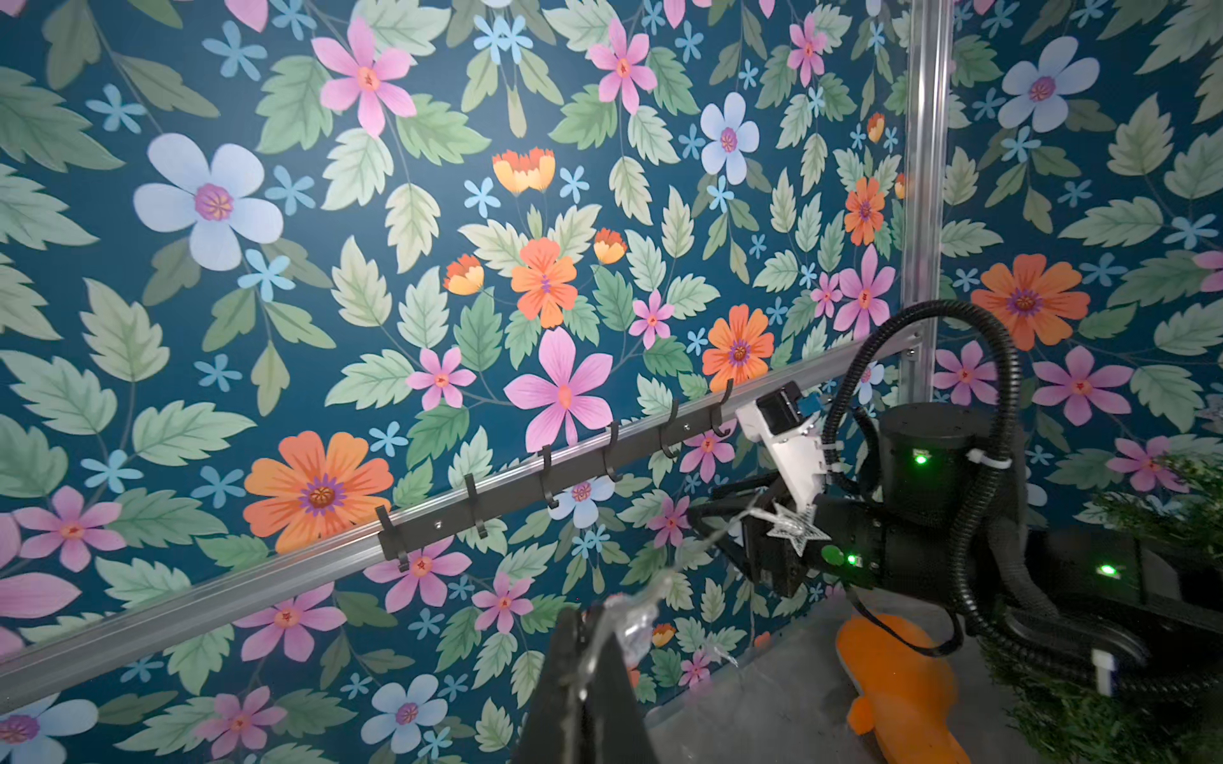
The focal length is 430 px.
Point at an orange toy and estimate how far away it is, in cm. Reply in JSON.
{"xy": [906, 682], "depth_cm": 51.6}
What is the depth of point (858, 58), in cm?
54.6
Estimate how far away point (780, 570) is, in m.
0.33
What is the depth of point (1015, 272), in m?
0.57
